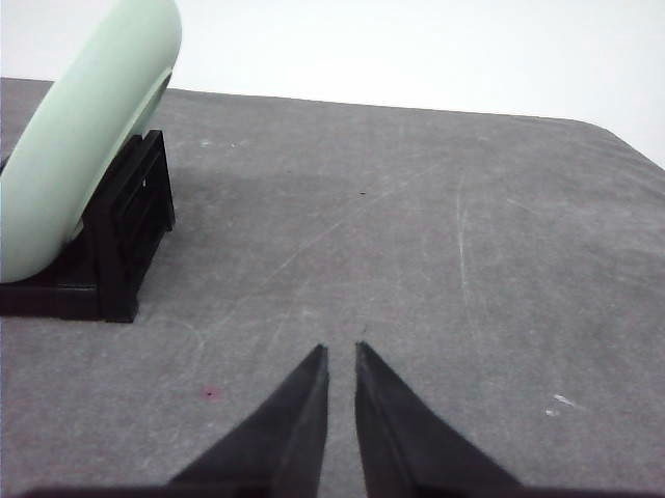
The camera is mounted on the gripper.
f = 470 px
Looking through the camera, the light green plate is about 21 cm away.
